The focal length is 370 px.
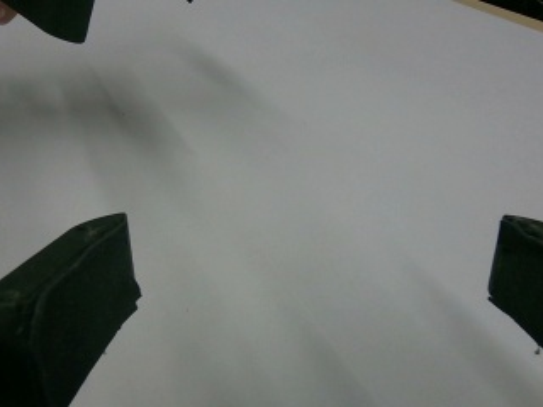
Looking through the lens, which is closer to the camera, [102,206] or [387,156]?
[102,206]

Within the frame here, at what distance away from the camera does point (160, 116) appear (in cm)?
24.7

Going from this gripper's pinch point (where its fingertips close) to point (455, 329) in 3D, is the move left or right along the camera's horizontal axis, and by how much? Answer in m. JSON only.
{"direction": "right", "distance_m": 0.062}

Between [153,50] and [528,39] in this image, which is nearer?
[153,50]

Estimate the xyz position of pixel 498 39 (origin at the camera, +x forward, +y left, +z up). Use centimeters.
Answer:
(34.5, -21.6, 15.6)

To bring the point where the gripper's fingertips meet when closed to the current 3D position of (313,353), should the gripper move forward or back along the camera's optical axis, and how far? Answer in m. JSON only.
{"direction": "forward", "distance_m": 0.025}

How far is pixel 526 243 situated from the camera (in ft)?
0.25

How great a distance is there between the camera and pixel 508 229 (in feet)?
0.27

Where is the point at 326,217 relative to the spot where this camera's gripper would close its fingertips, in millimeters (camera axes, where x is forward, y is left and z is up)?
(72, -17, -1)

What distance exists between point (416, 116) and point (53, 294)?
24.5 cm

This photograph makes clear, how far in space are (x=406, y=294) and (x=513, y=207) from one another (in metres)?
0.09

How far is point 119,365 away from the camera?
13.4cm

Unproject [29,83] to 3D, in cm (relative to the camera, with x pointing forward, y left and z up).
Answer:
(27.5, 18.0, 8.9)

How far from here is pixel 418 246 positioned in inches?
6.76

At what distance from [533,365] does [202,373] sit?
12.1 cm

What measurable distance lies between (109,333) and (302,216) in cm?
12.2

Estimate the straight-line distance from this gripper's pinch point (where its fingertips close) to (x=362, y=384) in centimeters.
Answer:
6.4

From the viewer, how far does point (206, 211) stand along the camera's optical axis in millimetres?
187

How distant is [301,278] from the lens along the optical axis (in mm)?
159

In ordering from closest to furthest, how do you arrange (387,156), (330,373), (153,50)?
(330,373) → (387,156) → (153,50)

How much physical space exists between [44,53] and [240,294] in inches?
11.38

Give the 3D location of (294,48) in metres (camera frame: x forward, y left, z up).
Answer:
(0.324, -0.020, 0.137)

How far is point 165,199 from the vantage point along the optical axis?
19.3cm

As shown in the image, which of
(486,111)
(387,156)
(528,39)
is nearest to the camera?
(387,156)

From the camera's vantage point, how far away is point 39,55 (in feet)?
1.02

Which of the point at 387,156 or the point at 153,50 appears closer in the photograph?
the point at 387,156

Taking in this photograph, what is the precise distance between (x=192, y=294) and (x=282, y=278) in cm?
3.8
